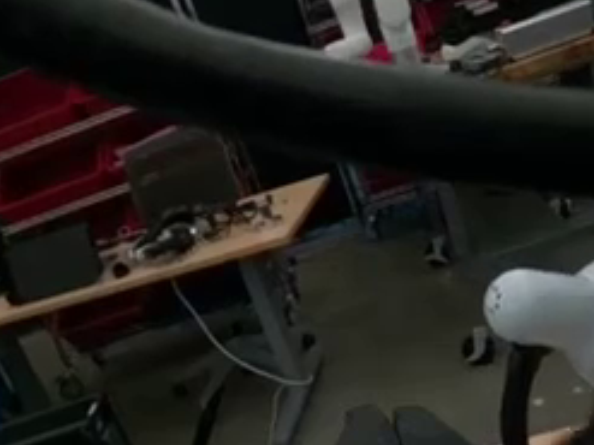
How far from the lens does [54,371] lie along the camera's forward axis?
4.006 m

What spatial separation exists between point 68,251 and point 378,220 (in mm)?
2421

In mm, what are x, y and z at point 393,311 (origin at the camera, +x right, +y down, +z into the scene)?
(452, 424, 3646)

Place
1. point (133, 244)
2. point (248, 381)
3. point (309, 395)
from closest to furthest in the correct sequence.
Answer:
point (133, 244)
point (309, 395)
point (248, 381)

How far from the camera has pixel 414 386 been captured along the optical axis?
2.909m

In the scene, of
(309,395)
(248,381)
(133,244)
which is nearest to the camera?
(133,244)

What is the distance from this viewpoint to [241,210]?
3055 millimetres

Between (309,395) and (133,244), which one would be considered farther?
(309,395)

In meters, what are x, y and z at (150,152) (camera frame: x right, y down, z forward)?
(-0.652, -0.301, 3.533)

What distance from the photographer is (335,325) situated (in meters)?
3.741

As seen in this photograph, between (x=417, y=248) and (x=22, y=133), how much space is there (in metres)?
2.119

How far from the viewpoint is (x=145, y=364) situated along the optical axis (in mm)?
4124

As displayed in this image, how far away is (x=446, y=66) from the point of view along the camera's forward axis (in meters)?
2.705

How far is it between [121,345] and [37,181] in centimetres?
111.7

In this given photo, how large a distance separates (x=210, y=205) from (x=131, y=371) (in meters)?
1.250

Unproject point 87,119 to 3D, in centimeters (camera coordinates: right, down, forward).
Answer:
(-97.3, -47.1, 371.2)

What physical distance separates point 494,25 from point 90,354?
9.208ft

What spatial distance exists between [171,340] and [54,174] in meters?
1.102

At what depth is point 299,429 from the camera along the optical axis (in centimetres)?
291.0

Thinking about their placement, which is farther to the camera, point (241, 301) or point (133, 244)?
point (241, 301)

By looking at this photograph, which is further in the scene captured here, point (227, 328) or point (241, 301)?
point (227, 328)

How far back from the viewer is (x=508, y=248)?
342.5 centimetres

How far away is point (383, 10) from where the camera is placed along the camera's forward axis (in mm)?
2538
